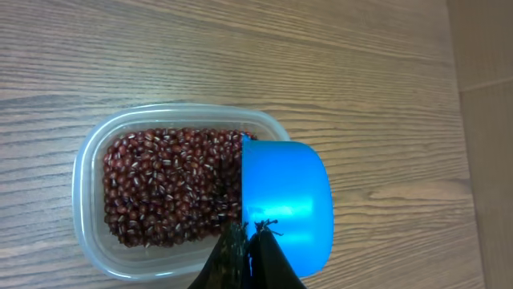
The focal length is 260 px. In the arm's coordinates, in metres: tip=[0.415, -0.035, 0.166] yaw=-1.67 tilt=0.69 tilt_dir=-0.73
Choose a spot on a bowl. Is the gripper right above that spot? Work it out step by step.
Bowl: pixel (139, 263)
Where the gripper would land: (187, 202)
Gap right in the image ≈ -0.033 m
Gap up in the image ≈ -0.037 m
Image right, in the arm's axes = (cos(yaw), sin(yaw)) = (cos(-1.67), sin(-1.67)) = (-0.099, -0.995)
Image up, in the arm's axes = (-sin(yaw), cos(yaw)) = (0.995, -0.099)
Move = gap right · image right + gap up · image up = -0.033 · (-0.099, -0.995) + (-0.037) · (0.995, -0.099) = (-0.034, 0.036) m
New position = tip + move = (0.415, -0.035) + (-0.034, 0.036) = (0.381, 0.001) m
Distance to move = √((-0.034)² + 0.036²) = 0.050 m
Lined up (within 0.02 m)? 0.050 ≥ 0.02, so no
